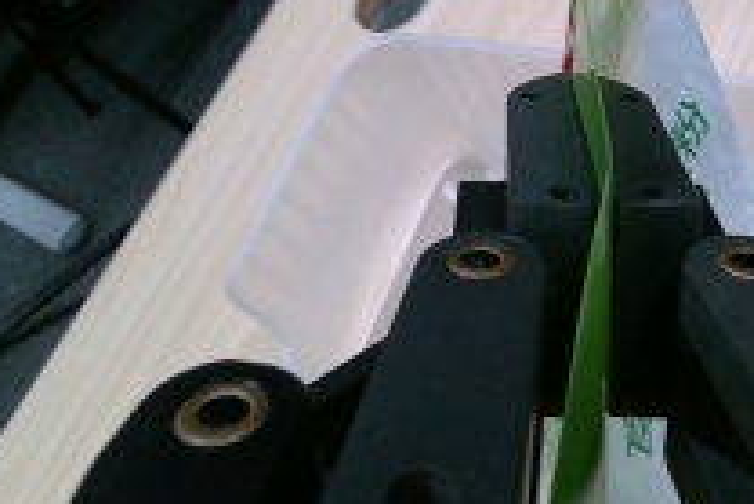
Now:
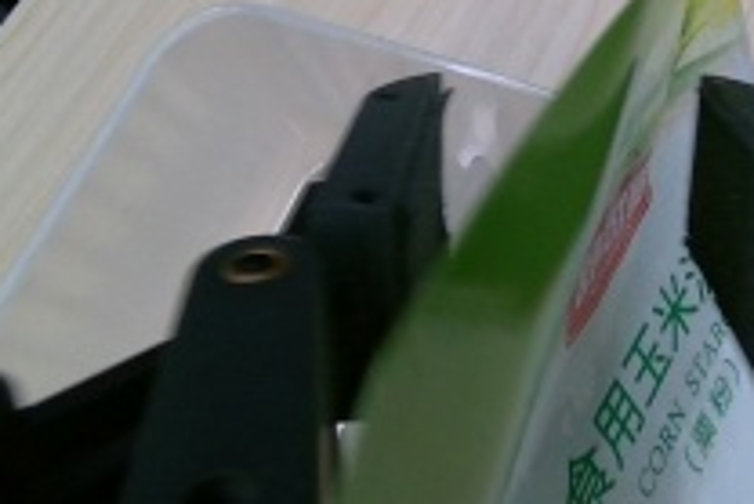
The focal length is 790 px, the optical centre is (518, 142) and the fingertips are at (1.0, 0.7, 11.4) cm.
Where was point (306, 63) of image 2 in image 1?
[438, 81]
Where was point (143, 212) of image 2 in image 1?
[323, 223]
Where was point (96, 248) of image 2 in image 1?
[297, 242]
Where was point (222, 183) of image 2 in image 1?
[374, 197]
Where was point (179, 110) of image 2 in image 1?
[346, 134]
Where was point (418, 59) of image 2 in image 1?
[542, 57]
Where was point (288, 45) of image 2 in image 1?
[424, 67]
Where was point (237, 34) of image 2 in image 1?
[390, 60]
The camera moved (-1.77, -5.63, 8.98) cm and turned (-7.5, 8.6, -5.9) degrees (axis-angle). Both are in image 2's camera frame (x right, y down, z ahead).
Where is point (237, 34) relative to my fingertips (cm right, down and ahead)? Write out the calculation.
Same point in image 1: (390, 60)
Lens distortion: small
Without the rotation = (390, 60) rotated by (7.5, -8.6, 5.9) degrees = (275, -72)
Shift in y = -72 - 34 = -106 px
Pixels from centre = -72 - 142 = -214 px
Depth = (focal length * move down - pixels from centre * move ahead) / shift = (790 * (-5.63) - (-214) * 8.98) / (-106) = (-4447.7 - (-1921.72)) / (-106) = -2525.98 / (-106) = 23.8 cm
Right of the camera = (x - centre x) * depth / focal length = (237 - 518) * 23.8 / 790 = -8.5 cm
Down from the camera = (y - centre y) * depth / focal length = (34 - 142) * 23.8 / 790 = -3.3 cm
From the fingertips = (right, down, depth) - fingertips = (-8.5, -3.3, 23.8) - (1.0, 0.7, 11.4) = (-9.5, -4.0, 12.4) cm
Would closing now pinch that exact spot? no
